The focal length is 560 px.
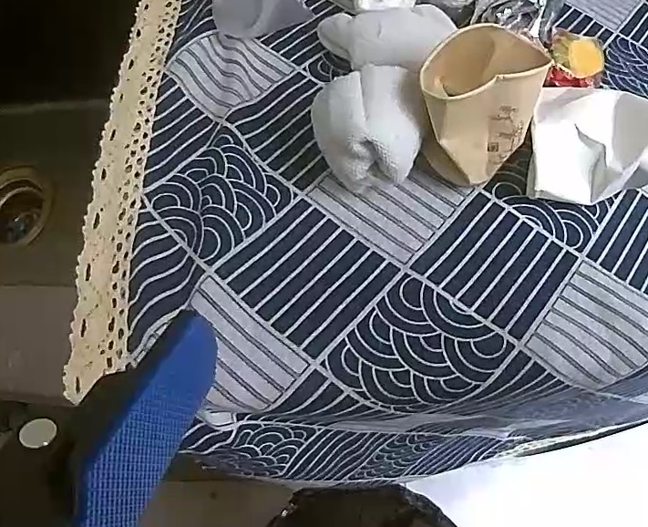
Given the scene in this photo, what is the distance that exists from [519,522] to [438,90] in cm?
100.8

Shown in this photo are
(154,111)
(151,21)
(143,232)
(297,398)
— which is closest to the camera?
(297,398)

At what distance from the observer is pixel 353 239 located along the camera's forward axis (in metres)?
0.317

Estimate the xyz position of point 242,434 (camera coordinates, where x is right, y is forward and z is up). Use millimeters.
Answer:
(-49, 311, -98)

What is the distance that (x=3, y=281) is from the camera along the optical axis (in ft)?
1.005

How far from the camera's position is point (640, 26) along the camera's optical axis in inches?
15.83

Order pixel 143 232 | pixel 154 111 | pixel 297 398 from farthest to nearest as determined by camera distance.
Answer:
1. pixel 154 111
2. pixel 143 232
3. pixel 297 398

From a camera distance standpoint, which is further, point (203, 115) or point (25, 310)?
point (203, 115)

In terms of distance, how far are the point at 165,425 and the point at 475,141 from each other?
0.808 feet

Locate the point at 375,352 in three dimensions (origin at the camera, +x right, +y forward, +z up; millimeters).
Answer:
(25, 286, -46)

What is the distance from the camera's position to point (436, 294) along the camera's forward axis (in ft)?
0.979

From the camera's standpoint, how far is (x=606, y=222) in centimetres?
31.8

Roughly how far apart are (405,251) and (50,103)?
503 mm

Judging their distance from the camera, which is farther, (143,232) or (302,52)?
(302,52)

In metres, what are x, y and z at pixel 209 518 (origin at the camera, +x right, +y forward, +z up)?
(-0.241, 1.006, -0.496)

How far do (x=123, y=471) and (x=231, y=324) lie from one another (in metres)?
0.208

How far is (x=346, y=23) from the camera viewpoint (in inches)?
14.02

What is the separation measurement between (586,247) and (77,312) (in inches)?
11.72

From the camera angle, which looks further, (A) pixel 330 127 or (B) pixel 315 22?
(B) pixel 315 22

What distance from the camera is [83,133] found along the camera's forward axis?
0.591m

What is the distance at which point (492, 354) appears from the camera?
0.928 ft

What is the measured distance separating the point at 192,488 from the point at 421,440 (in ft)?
2.475

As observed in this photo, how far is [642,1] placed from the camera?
1.376ft
